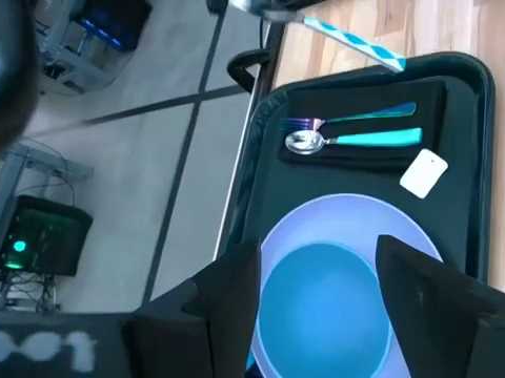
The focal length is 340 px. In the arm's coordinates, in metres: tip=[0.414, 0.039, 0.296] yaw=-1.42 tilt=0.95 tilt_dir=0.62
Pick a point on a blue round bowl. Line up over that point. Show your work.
Blue round bowl: at (322, 307)
Going straight down, the gripper lands at: (462, 323)
Offset right in the picture ~ -0.144 m
Offset up in the picture ~ 0.024 m
Picture right, in the arm's axes = (cos(yaw), sin(yaw)) = (cos(-1.42), sin(-1.42)) = (0.150, -0.989)
Picture up, in the arm's axes = (-sin(yaw), cos(yaw)) = (0.989, 0.150)
Move = offset right * picture right + offset up * picture up = -0.144 * (0.150, -0.989) + 0.024 * (0.989, 0.150) = (0.002, 0.146) m
Target = tip + move = (0.414, 0.039) + (0.002, 0.146) = (0.416, 0.185) m
Length of the move = sqrt(0.002**2 + 0.146**2) = 0.146 m
Lined up before the move (within 0.02 m)? 0.146 >= 0.02, so no
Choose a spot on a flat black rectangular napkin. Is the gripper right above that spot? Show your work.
Flat black rectangular napkin: at (430, 107)
Going straight down, the gripper lands at: (462, 323)
Offset right in the picture ~ 0.020 m, after correcting for the viewing angle (in raw pixels, the point is left of the landing spot)
Offset up in the picture ~ 0.242 m
Picture right, in the arm's axes = (cos(yaw), sin(yaw)) = (cos(-1.42), sin(-1.42)) = (0.150, -0.989)
Picture up, in the arm's axes = (-sin(yaw), cos(yaw)) = (0.989, 0.150)
Move = offset right * picture right + offset up * picture up = 0.020 * (0.150, -0.989) + 0.242 * (0.989, 0.150) = (0.242, 0.017) m
Target = tip + move = (0.414, 0.039) + (0.242, 0.017) = (0.656, 0.056) m
Length of the move = sqrt(0.242**2 + 0.017**2) = 0.243 m
Lined up (within 0.02 m)? 0.243 >= 0.02, so no
